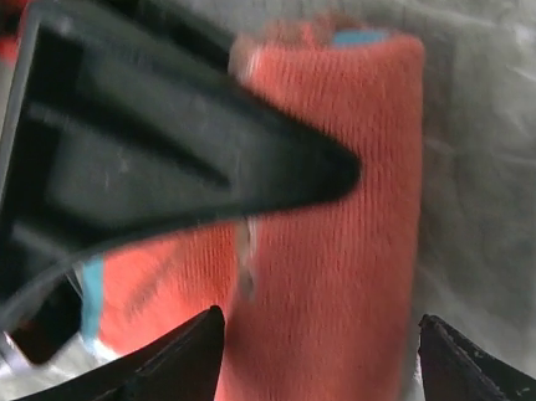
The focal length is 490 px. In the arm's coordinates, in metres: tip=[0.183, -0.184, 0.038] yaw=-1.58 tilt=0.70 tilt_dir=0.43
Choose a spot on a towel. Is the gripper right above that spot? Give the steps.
Towel: pixel (310, 284)
Going straight down, the gripper lands at: (320, 321)
Error right in the picture ≈ 0.002 m
Error up in the picture ≈ 0.015 m
Picture right, in the arm's axes = (cos(yaw), sin(yaw)) = (cos(-1.58), sin(-1.58)) = (-0.009, -1.000)
Picture up, in the arm's axes = (-sin(yaw), cos(yaw)) = (1.000, -0.009)
Move = error right × picture right + error up × picture up = 0.002 × (-0.009, -1.000) + 0.015 × (1.000, -0.009) = (0.015, -0.002) m
Goal = tip + move = (0.183, -0.184) + (0.015, -0.002) = (0.198, -0.186) m
Length of the move = √(0.015² + (-0.002)²) = 0.015 m
Lined up (within 0.02 m)? 0.015 < 0.02, so yes
